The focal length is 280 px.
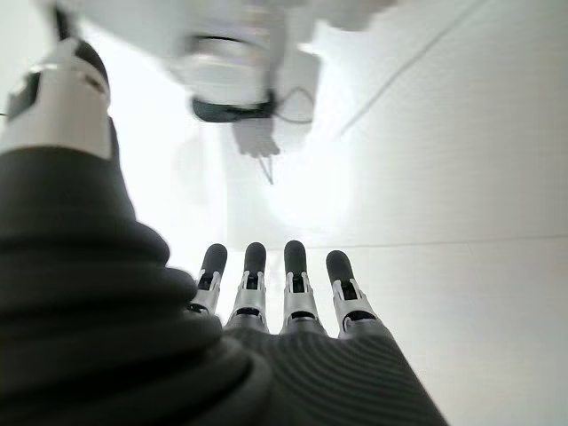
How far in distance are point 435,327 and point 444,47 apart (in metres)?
0.600

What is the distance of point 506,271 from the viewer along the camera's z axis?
24.87 inches

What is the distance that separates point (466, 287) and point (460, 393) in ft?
0.850

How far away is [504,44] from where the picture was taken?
22.15 inches

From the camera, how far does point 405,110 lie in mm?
584

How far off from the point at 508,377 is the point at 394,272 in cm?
37.6

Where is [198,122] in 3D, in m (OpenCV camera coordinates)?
(-0.141, -0.158, 0.594)

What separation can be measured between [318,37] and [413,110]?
0.243 m

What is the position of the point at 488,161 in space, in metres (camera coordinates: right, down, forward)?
(0.464, -0.072, 0.596)

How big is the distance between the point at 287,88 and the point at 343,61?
0.122m

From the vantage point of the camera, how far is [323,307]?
0.649 m

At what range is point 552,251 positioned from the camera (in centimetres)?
62.5

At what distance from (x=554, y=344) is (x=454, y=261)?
0.320m

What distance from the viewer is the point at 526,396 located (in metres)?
0.676

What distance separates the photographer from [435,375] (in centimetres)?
66.7

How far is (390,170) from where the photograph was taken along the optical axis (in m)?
0.603

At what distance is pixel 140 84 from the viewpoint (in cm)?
58.0

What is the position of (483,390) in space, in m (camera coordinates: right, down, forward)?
(0.510, 0.455, 0.672)
